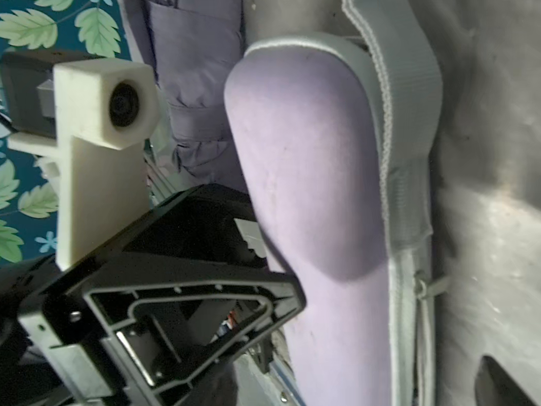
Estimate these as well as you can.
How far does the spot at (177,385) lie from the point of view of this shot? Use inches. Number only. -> 6.4
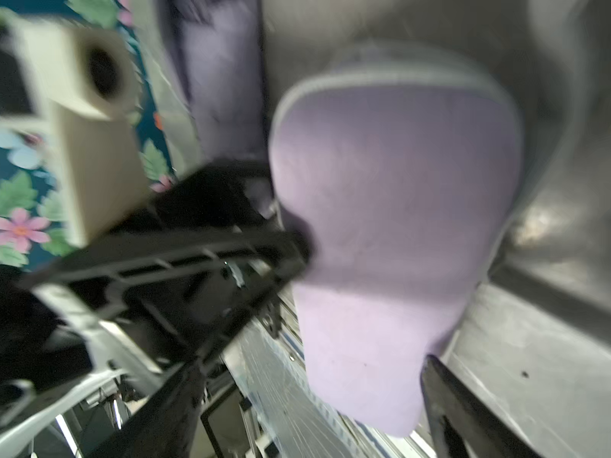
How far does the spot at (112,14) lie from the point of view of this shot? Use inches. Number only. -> 15.8
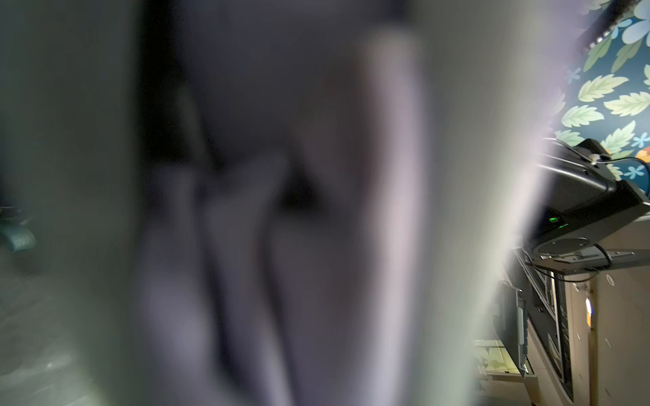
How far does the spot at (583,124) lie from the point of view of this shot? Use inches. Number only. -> 21.9
